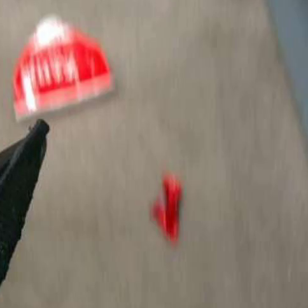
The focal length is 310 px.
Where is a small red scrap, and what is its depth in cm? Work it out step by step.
Position in the image: (168, 207)
Edge pixels: (152, 207), (179, 209)
Span in pixels = sqrt((179 - 152)**2 + (209 - 207)**2) = 27 px
Actual span ~ 3.6 cm
Depth = focal length * actual span / span in pixels = 310 * 3.6 / 27 = 41.3 cm
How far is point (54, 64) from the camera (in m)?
0.501
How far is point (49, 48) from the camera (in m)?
0.510
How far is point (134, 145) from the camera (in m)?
0.469
